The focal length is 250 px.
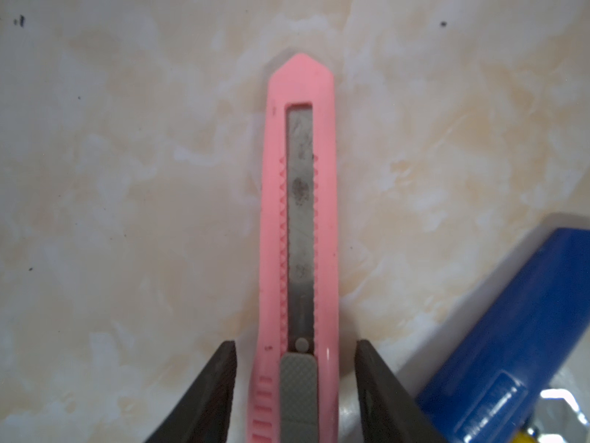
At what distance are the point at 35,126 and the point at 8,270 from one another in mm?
63

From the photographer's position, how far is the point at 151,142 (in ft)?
0.337

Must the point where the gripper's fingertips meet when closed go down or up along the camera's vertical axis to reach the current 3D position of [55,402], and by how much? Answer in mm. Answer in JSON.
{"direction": "down", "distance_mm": 29}

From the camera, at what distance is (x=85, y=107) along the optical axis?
105mm

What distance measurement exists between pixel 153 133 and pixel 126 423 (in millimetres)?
120

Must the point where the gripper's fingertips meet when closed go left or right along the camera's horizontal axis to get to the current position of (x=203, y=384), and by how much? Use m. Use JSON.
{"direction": "left", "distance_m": 0.027}

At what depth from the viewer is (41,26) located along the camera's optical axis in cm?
10.5

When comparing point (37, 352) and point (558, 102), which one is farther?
point (37, 352)

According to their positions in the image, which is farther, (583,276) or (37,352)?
(37,352)

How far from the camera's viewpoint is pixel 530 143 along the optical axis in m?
0.087

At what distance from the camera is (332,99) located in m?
0.089

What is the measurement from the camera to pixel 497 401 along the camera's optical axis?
8.0cm

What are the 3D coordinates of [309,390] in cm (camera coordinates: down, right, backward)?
(5.3, 0.5, -8.5)

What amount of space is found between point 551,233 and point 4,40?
0.233 meters

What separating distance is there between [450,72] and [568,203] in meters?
0.060

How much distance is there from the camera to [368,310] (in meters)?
0.097

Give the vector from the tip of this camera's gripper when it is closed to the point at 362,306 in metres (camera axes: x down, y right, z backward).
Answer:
(-0.017, 0.026, -0.001)

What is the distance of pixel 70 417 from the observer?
116 millimetres

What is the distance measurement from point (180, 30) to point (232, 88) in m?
0.031

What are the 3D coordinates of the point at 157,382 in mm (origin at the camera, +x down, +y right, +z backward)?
(65, -60, -109)

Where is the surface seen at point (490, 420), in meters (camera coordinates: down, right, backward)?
(0.059, 0.062, -0.080)

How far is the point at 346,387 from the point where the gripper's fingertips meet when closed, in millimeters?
24

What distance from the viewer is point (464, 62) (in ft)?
0.287

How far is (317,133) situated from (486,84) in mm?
62
